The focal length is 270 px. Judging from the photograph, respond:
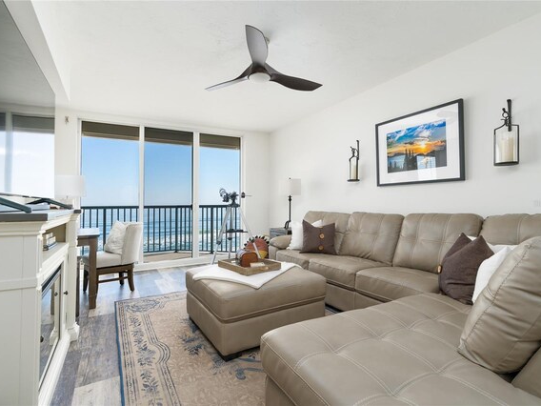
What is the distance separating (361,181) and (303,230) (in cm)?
101

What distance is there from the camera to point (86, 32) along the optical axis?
218 cm

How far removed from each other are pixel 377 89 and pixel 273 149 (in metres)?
2.45

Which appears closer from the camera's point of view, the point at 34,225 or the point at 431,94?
the point at 34,225

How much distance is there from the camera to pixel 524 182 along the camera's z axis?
2198 millimetres

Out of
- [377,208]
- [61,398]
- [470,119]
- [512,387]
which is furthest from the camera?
[377,208]

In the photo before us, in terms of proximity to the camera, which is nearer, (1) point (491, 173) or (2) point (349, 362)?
(2) point (349, 362)

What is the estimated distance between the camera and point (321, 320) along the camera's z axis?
4.57 ft

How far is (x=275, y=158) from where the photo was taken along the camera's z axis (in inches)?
212

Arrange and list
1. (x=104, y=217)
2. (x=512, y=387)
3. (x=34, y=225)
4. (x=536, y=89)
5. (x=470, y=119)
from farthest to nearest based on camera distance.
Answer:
(x=104, y=217) → (x=470, y=119) → (x=536, y=89) → (x=34, y=225) → (x=512, y=387)

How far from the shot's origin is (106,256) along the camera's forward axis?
9.67ft

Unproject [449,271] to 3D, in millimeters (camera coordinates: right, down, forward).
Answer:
(1200, 459, 1880)

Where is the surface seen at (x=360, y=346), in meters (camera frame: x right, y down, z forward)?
(0.37, 0.60, 1.15)

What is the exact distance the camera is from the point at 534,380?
854mm

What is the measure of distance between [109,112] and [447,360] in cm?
484

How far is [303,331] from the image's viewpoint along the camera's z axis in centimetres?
127

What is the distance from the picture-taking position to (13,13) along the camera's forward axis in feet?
5.09

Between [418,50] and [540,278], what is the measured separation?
243cm

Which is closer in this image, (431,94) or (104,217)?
(431,94)

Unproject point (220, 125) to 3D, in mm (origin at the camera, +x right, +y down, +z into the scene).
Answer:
(-911, -1401, 4909)

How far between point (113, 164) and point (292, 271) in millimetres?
3708

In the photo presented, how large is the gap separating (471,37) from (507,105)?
2.18ft

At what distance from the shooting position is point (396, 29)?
2.24m
